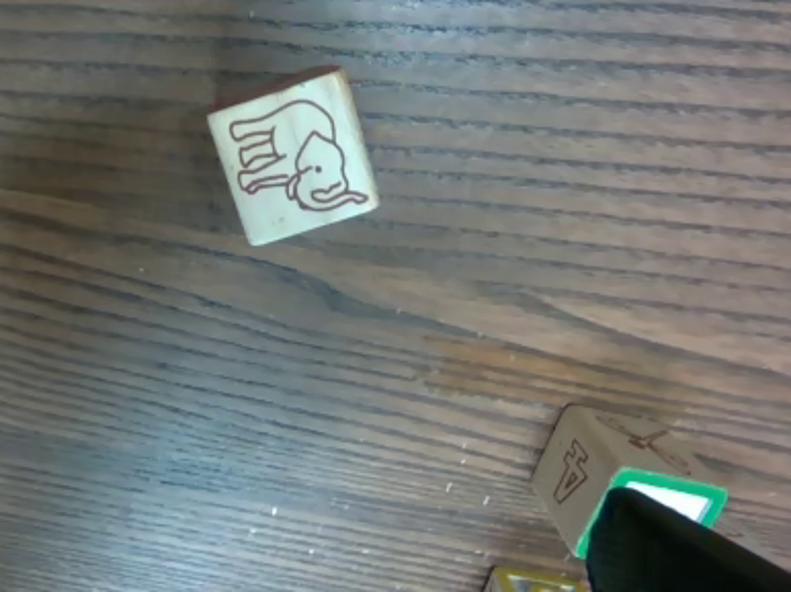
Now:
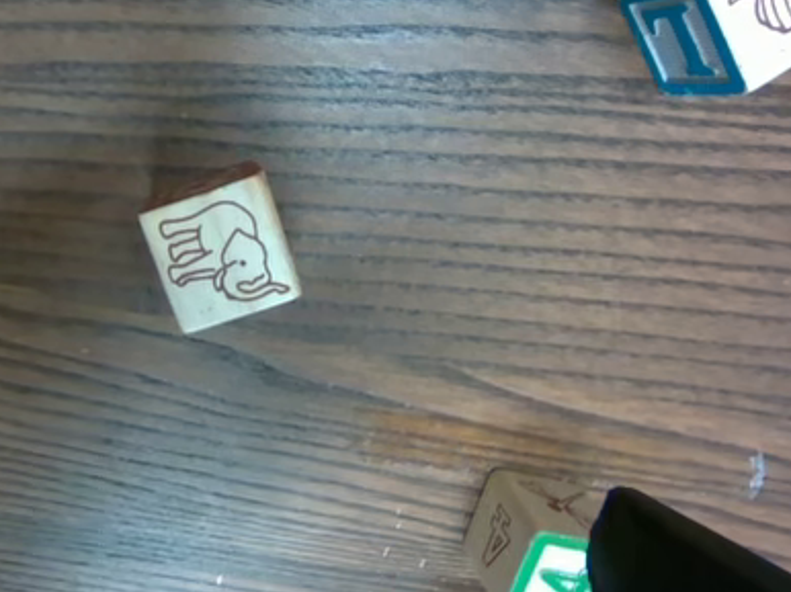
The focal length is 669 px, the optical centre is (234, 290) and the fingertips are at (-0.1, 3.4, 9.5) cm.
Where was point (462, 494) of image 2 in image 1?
[532, 430]
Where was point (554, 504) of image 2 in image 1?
[635, 441]
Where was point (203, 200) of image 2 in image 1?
[278, 98]
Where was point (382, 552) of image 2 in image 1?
[444, 487]
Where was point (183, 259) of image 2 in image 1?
[254, 164]
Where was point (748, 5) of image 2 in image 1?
out of view
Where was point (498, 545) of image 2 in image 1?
[573, 482]
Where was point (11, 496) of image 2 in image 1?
[65, 420]
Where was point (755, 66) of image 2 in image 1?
out of view
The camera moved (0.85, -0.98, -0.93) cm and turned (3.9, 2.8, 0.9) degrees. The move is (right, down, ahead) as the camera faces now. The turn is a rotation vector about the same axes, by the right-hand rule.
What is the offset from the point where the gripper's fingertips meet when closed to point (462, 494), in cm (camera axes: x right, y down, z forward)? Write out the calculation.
Match in image 1: (532, 430)
Lens distortion: small
With the camera's turn undone = (532, 430) rotated by (-3.9, -2.8, -0.9) degrees = (501, 470)
Parallax in x = 501 - 462 = 39 px
Pixels from centre = 501 - 234 = 267 px
Depth = (focal length × move right - pixels from centre × move ahead) / parallax = (669 × 0.85 - 267 × (-0.93)) / 39 = (568.65 - (-248.31)) / 39 = 816.96 / 39 = 20.9 cm
Right of the camera = (x - centre x) × depth / focal length = (462 - 234) × 20.9 / 669 = 7.1 cm
Down from the camera = (y - centre y) × depth / focal length = (494 - 290) × 20.9 / 669 = 6.4 cm
Offset = (right, down, depth) - fingertips = (7.1, 6.4, 20.9) - (-0.1, 3.4, 9.5) = (7.2, 3.0, 11.4) cm
Would the fingertips close on that exact spot? no
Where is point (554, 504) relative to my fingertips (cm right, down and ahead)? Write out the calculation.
Match in image 1: (635, 441)
Lens distortion: small
With the camera's turn undone = (635, 441) rotated by (-3.9, -2.8, -0.9) degrees = (601, 479)
Parallax in x = 601 - 554 = 47 px
Pixels from centre = 601 - 234 = 367 px
Depth = (focal length × move right - pixels from centre × move ahead) / parallax = (669 × 0.85 - 367 × (-0.93)) / 47 = (568.65 - (-341.31)) / 47 = 909.96 / 47 = 19.4 cm
Right of the camera ≈ 9.4 cm
Down from the camera ≈ 6.3 cm
Offset = (right, down, depth) - fingertips = (9.4, 6.3, 19.4) - (-0.1, 3.4, 9.5) = (9.5, 2.9, 9.9) cm
Would the fingertips close on that exact spot? no
